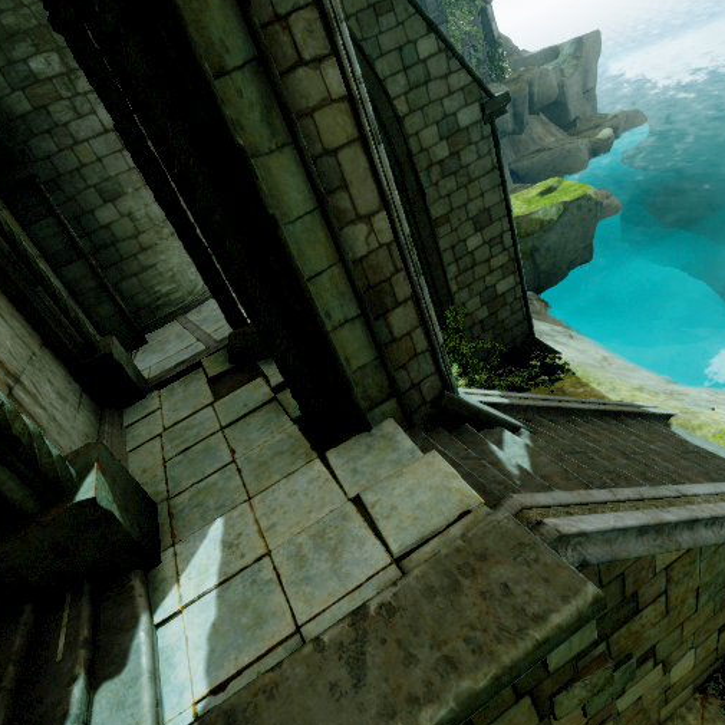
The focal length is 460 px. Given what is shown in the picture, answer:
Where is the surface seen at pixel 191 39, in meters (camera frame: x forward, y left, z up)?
(3.08, 1.10, 2.04)

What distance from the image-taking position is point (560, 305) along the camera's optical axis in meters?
17.0

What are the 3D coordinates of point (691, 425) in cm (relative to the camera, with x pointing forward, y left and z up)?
(768, -542, -108)

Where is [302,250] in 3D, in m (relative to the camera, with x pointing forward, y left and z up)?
(3.82, 0.50, 0.90)

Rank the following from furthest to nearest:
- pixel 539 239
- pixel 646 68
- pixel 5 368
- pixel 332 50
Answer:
1. pixel 646 68
2. pixel 539 239
3. pixel 5 368
4. pixel 332 50

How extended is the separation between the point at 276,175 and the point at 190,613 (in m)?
3.45

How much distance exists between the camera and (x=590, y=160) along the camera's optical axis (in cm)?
2701

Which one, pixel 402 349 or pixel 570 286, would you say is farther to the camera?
pixel 570 286

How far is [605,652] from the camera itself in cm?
374

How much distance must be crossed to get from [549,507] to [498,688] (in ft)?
4.73

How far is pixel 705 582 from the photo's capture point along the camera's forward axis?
4159mm

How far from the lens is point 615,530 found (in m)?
3.36

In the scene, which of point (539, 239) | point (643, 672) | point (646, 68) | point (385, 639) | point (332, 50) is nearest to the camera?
point (385, 639)

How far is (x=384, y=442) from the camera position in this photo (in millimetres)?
4398

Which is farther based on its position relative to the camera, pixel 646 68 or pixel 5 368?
pixel 646 68

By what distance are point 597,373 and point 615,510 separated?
713 centimetres

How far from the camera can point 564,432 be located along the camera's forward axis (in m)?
5.91

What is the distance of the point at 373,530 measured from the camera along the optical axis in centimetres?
355

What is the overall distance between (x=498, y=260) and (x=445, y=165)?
2.26 meters

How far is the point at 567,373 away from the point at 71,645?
9490 millimetres

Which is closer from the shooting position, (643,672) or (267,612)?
(267,612)

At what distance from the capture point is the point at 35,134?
30.9 ft

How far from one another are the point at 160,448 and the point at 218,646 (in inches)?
132
